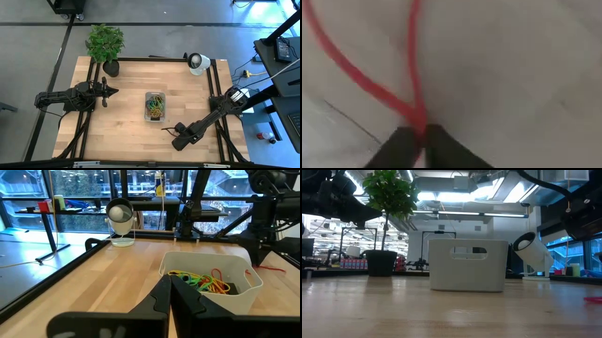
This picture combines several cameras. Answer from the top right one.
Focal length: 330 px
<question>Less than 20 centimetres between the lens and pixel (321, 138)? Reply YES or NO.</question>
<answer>YES.</answer>
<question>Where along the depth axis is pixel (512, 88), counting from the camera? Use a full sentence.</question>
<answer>The camera depth at pixel (512, 88) is 8.1 centimetres.</answer>
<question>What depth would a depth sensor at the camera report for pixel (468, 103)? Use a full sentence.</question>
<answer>Pixel (468, 103) appears at a camera distance of 8.2 centimetres.</answer>
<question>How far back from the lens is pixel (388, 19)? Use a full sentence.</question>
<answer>Pixel (388, 19) appears at a camera distance of 7.2 centimetres.</answer>
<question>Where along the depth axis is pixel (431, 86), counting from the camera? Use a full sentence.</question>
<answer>The camera's distance to pixel (431, 86) comes out to 7.9 centimetres.</answer>
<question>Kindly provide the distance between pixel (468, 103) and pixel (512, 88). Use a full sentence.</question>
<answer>The distance of pixel (468, 103) from pixel (512, 88) is about 1.1 centimetres.</answer>
